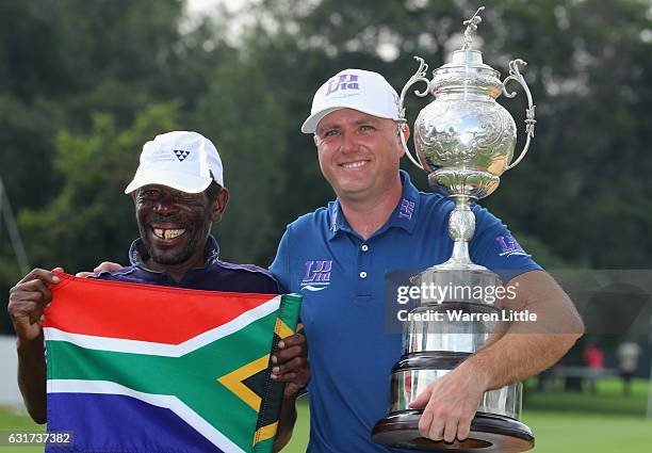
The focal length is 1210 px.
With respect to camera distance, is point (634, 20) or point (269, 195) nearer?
point (269, 195)

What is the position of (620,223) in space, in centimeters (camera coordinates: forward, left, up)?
(3369, -823, 9)

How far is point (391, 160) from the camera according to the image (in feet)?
14.4

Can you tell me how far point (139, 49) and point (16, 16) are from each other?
4.78 metres

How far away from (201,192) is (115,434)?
0.93m

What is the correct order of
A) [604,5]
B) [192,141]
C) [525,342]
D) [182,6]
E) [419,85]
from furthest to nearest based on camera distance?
[182,6] > [604,5] > [419,85] > [192,141] > [525,342]

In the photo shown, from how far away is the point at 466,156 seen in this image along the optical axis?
13.1 feet

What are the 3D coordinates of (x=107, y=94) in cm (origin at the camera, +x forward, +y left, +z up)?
(3319, 602, 364)

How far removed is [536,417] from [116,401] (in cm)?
1938

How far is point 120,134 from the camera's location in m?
27.4

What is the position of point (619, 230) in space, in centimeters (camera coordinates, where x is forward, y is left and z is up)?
(3369, -820, -12)

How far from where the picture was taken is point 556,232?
34.0 meters

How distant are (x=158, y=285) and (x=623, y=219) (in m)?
30.8

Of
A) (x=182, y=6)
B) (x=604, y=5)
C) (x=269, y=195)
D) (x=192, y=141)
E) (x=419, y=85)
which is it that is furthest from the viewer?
(x=182, y=6)

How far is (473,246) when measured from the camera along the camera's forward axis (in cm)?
420

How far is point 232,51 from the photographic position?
38.3 m

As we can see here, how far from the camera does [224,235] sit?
89.9 feet

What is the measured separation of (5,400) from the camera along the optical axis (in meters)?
18.1

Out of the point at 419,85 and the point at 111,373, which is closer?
the point at 111,373

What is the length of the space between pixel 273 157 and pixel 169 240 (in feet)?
86.3

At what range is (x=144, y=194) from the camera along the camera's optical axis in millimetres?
4449

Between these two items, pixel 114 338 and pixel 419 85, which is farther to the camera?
pixel 419 85

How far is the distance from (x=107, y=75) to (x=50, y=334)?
3292 centimetres
